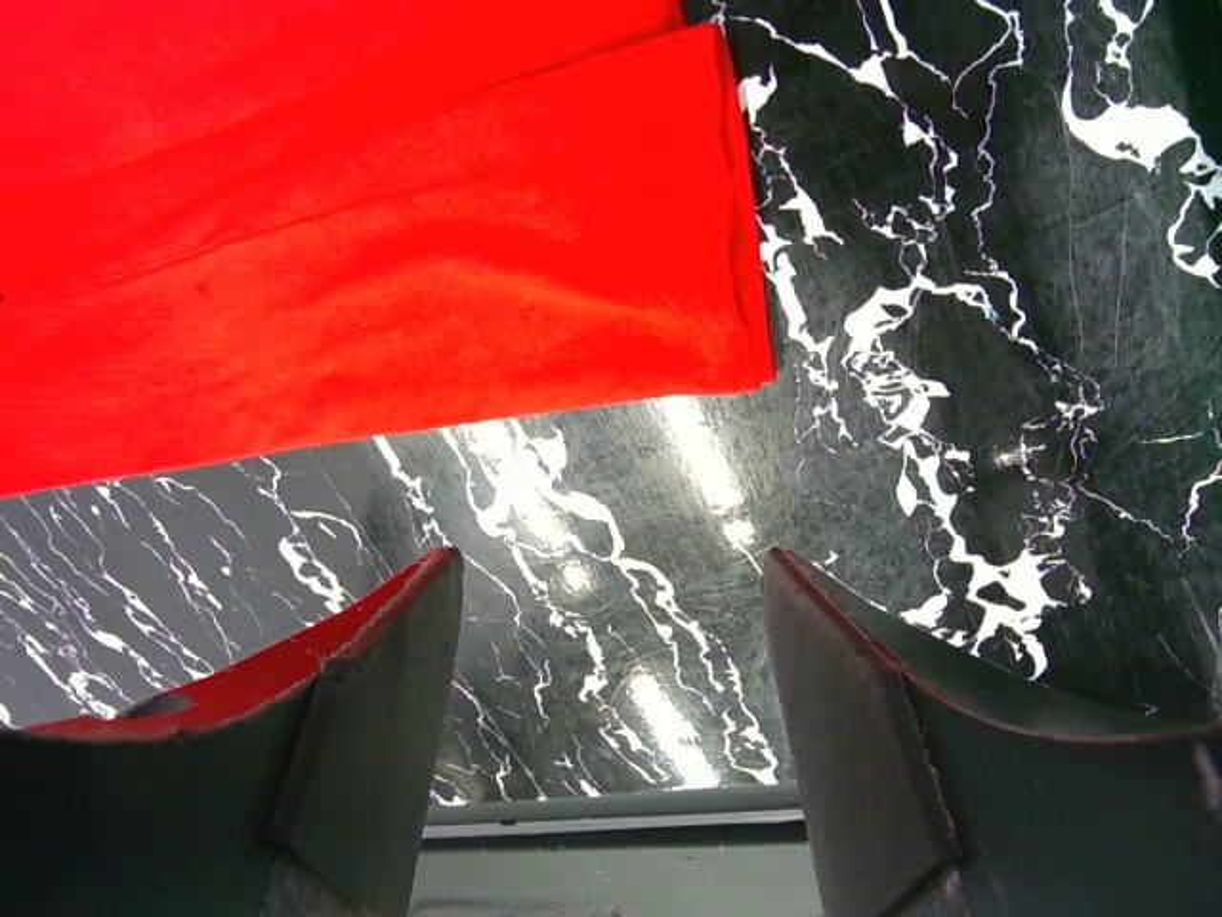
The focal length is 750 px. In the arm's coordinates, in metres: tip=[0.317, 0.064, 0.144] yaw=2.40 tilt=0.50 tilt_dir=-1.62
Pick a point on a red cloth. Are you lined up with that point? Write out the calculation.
Red cloth: pixel (302, 224)
Going straight down, the gripper lands at: (735, 354)
Error right in the image: about -0.168 m
Error up in the image: about 0.036 m
Image right, in the arm's axes = (cos(yaw), sin(yaw)) = (cos(2.40), sin(2.40)) = (-0.737, 0.675)
Image up, in the arm's axes = (-sin(yaw), cos(yaw)) = (-0.675, -0.737)
Move = error right * image right + error up * image up = -0.168 * (-0.737, 0.675) + 0.036 * (-0.675, -0.737) = (0.100, -0.140) m
New position = tip + move = (0.317, 0.064) + (0.100, -0.140) = (0.417, -0.076) m
Distance to move = sqrt(0.100^2 + (-0.140)^2) = 0.172 m
Lined up (within 0.02 m)? 0.172 >= 0.02, so no
